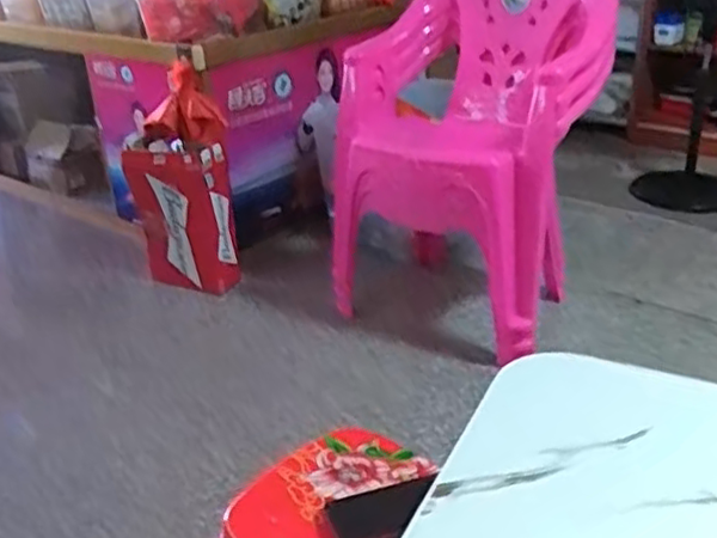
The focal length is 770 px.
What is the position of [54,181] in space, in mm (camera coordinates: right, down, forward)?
(-1033, -298, 2579)

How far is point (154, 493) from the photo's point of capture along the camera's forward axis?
1.56 metres

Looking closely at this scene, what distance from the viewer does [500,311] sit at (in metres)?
1.71

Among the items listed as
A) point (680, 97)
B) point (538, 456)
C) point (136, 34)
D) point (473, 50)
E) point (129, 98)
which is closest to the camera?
point (538, 456)

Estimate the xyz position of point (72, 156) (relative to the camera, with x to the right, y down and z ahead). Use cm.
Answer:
(-97.7, -38.5, 259.0)

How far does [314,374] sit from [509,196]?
1.860 feet

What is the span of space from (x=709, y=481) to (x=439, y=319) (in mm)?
1539

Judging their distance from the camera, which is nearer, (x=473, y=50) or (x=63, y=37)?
(x=473, y=50)

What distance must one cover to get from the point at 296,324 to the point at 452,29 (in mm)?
788

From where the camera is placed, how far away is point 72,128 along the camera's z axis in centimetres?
253.5

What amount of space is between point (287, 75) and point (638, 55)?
125.8cm

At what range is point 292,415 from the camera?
64.88 inches

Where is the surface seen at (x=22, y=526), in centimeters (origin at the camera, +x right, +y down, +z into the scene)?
(-65.5, 50.1, 149.6)

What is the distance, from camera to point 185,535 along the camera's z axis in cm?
139.9

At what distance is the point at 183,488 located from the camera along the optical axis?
1557mm

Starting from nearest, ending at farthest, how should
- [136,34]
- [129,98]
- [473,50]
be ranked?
[473,50]
[136,34]
[129,98]

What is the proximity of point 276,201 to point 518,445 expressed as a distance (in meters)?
1.89

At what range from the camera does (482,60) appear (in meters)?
1.79

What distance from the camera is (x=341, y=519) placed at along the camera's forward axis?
0.88 metres

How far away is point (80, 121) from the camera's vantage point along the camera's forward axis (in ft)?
8.42

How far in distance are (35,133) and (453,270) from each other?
1563 millimetres

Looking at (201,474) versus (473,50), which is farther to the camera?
(473,50)

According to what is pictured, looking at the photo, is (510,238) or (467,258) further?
(467,258)
